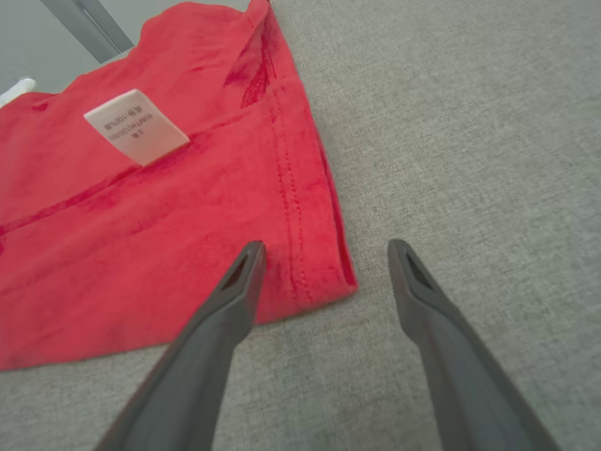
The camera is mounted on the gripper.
Please report the distance between the lens and the white label located at 134,126.
The white label located at 134,126 is at a depth of 12.7 cm.
How much farther from the viewer is the spot at 27,17 than the spot at 515,139?
The spot at 27,17 is farther from the camera than the spot at 515,139 by 36.9 cm.
I need to know which is nearer the camera, the spot at 554,22 or the spot at 4,432.
In the depth comparison of the spot at 554,22 and the spot at 4,432, the closer one is the spot at 4,432.
Say which is nearer to the lens: the spot at 116,313 or the spot at 41,78.
The spot at 116,313 and the spot at 41,78 differ in depth, and the closer of them is the spot at 116,313.
Need depth of the spot at 307,160 from the camera.
The depth at the spot at 307,160 is 12.4 cm.
Distance between the spot at 307,160 and the spot at 41,78 please
The direct distance between the spot at 307,160 and the spot at 41,78 works out to 70.2 cm.
Please determine how far apart the spot at 515,139 and the white label located at 134,126 are.
The Euclidean distance from the spot at 515,139 to the white label located at 134,126 measures 15.5 cm.
